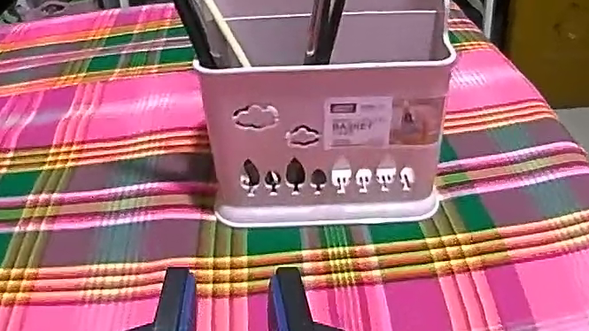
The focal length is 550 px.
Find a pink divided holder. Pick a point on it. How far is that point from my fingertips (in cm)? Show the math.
Where the fingertips would meet: pixel (231, 301), depth ≈ 12.9 cm
Pink divided holder: pixel (341, 141), depth ≈ 31.2 cm
Forward = object depth − fingertip depth = 31.2 − 12.9 = 18.3 cm
Right of the fingertips ≈ 6.5 cm
Down from the fingertips ≈ -4.2 cm
Total distance = √(forward² + right² + down²) = √(18.3² + 6.5² + (-4.2)²) = 19.9 cm
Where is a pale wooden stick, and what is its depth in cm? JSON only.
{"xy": [213, 9], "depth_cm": 32.0}
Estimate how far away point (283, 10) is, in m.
0.365
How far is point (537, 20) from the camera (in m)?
1.452
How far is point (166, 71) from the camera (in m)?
0.543
